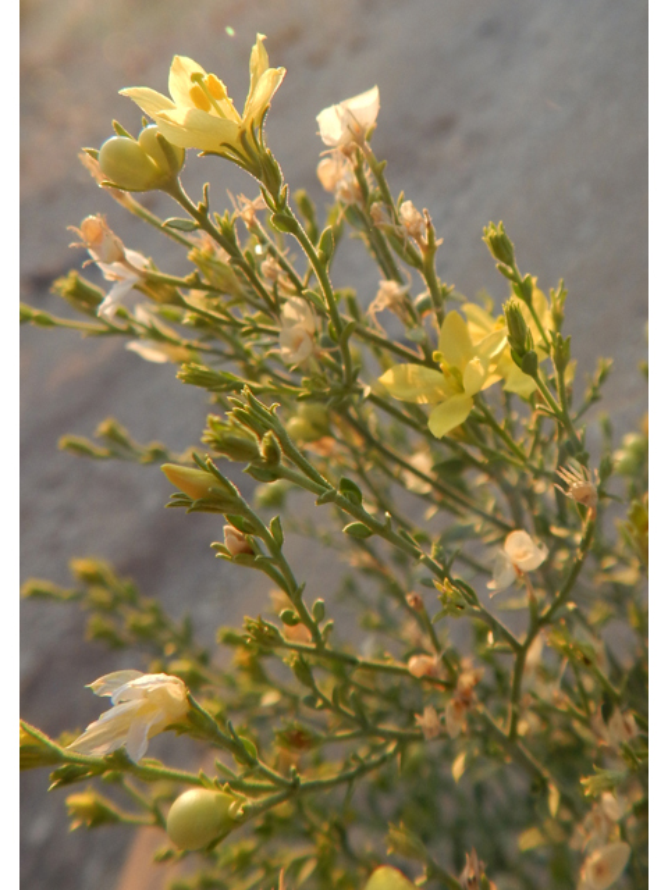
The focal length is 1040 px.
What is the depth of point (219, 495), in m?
0.098
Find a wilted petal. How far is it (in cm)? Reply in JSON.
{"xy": [350, 118], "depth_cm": 11.9}
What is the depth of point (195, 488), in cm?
9.6
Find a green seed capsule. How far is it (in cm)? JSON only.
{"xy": [199, 818], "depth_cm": 9.6}
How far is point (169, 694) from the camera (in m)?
0.098
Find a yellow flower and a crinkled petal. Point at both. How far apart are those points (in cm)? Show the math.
Yellow flower: at (209, 103), depth: about 10.2 cm
Crinkled petal: at (196, 130), depth: about 9.7 cm
Difference in the image plane: about 0.4 cm
Depth difference = 10.2 - 9.7 = 0.5 cm
Total distance = sqrt(difference in the image plane^2 + depth difference^2) = sqrt(0.4^2 + 0.5^2) = 0.6 cm
